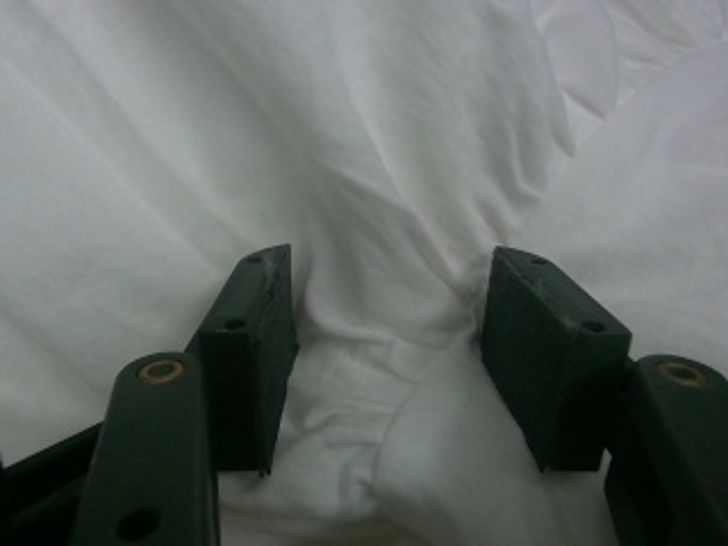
closest to cam between the cloth at (376,171) and point (490,422)?
Answer:
point (490,422)
What's the z-distance of point (60,472) from the camera (cm)? Number only.
Answer:
6.4
how far between the cloth at (376,171) and point (342,217)
Report lengths in cm. Number only.
Answer:
1.4
If I'm looking through this camera, how far away is point (55,481) (cm)? Number only.
Answer:
6.4
Which one is more distant from the lens: point (10,39) or point (260,262)?
Answer:
point (10,39)
Calculate the distance from point (315,371) to point (10,39). Report lengths in cm. Number only.
Answer:
11.6
